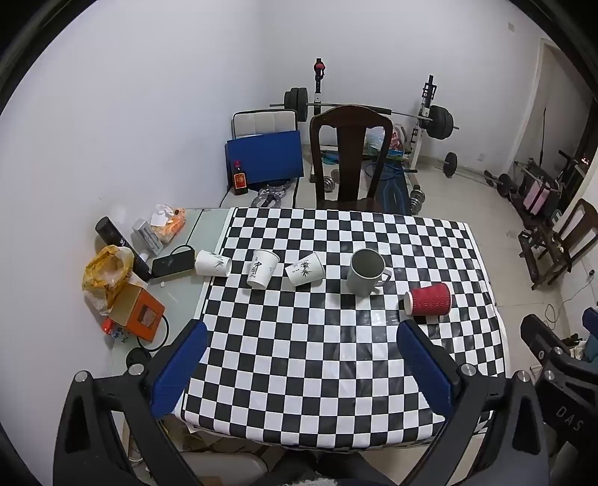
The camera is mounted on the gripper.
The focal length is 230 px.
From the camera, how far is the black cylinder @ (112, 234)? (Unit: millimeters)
It's about 455mm away.
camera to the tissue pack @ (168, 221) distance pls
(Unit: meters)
0.702m or so.
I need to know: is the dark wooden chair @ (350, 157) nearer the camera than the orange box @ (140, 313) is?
No.
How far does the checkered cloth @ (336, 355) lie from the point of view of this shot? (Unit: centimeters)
It's about 49.0cm away.
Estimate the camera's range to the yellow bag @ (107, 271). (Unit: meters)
0.430m or so.
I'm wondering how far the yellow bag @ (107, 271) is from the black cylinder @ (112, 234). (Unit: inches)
Just about 3.9in.
